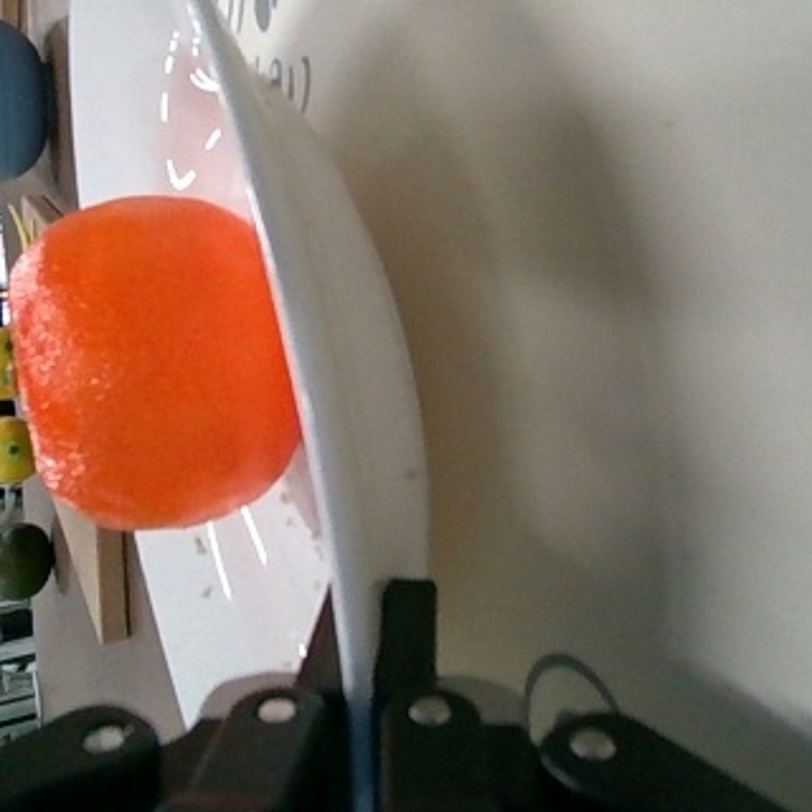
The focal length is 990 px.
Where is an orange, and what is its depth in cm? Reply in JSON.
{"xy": [158, 407], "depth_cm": 17.6}
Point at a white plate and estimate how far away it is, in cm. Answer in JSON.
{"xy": [176, 115], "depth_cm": 23.6}
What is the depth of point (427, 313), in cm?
19.9
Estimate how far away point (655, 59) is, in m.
0.133
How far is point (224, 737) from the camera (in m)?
0.114
